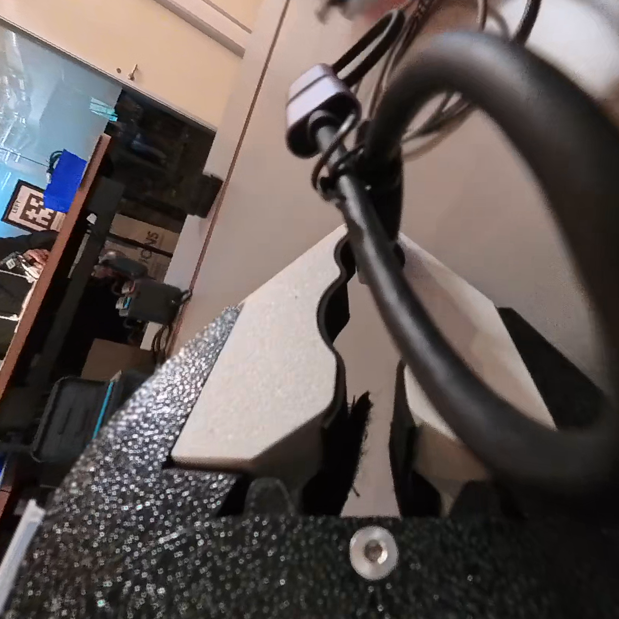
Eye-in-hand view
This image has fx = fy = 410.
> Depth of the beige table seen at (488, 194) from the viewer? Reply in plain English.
The depth is 0.15m.
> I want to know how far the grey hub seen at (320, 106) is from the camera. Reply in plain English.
It's about 0.11m away.
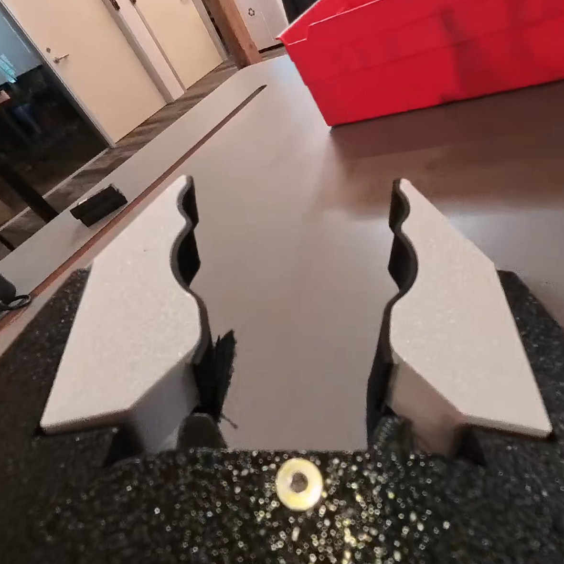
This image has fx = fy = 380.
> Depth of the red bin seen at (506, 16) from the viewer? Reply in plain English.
The depth is 0.24m.
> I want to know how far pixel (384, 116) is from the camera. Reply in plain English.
It's about 0.35m away.
